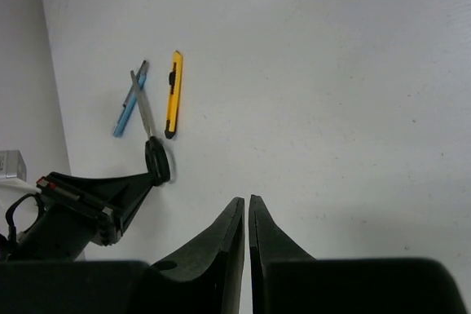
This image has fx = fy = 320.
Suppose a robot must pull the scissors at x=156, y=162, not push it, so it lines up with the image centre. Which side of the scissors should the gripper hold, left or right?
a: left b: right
b
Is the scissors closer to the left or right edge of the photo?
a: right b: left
b
